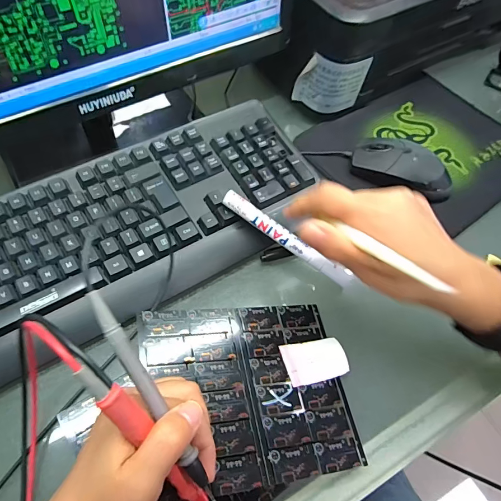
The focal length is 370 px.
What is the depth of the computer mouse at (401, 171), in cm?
41.6
